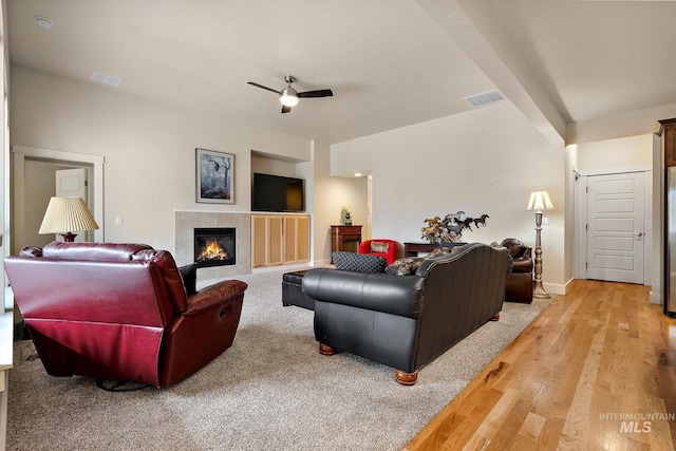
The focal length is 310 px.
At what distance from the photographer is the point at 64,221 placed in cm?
293

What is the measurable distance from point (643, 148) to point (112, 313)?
7.66m

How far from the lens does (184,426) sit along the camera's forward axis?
1577mm

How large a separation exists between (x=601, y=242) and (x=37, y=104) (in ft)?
30.3

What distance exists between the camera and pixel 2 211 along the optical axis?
1.90m

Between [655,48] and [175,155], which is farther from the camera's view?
[175,155]

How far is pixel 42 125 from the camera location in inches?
165

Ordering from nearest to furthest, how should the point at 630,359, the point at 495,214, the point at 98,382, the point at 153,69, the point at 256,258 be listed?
the point at 98,382 < the point at 630,359 < the point at 153,69 < the point at 495,214 < the point at 256,258

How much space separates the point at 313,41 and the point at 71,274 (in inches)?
116

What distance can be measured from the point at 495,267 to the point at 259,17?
10.5 feet

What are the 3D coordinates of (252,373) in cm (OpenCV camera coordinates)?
(-58, 101, 215)

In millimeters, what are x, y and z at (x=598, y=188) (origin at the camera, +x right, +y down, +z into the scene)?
(4805, -682, 5777)

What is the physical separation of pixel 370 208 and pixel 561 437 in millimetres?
8312

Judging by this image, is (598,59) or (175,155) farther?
(175,155)

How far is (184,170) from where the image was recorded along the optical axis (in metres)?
5.54

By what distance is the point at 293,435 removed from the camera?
151cm

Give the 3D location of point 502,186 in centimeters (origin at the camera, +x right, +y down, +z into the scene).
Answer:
(270, -64, 515)

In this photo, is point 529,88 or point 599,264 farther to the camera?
point 599,264

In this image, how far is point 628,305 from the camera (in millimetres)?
3977

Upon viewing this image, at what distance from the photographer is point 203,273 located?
5.77m

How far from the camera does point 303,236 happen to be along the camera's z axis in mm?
7410

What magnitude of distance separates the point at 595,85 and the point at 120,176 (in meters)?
6.54

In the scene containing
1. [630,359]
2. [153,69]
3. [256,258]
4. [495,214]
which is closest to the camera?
[630,359]
